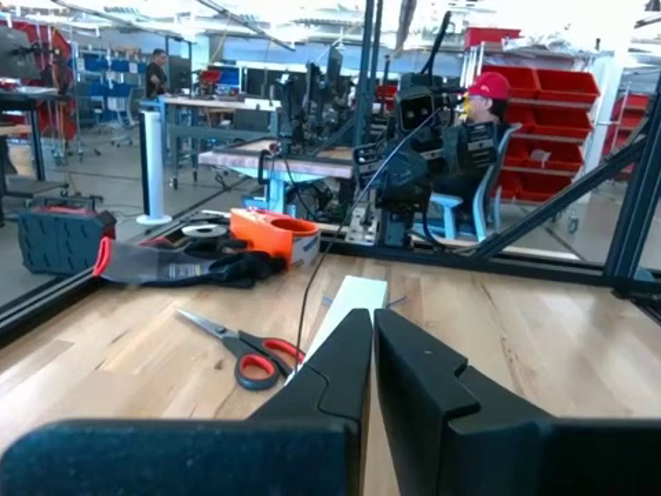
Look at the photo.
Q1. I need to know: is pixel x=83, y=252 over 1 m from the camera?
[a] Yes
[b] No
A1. [a] Yes

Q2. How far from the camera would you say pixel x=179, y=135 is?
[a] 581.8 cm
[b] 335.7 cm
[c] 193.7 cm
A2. [b] 335.7 cm

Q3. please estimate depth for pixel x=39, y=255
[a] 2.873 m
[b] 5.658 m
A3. [a] 2.873 m

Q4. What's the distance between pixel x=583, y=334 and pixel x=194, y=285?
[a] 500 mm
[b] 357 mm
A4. [a] 500 mm

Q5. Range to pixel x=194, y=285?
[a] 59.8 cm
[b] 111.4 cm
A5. [a] 59.8 cm

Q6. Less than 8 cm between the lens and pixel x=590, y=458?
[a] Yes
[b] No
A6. [a] Yes

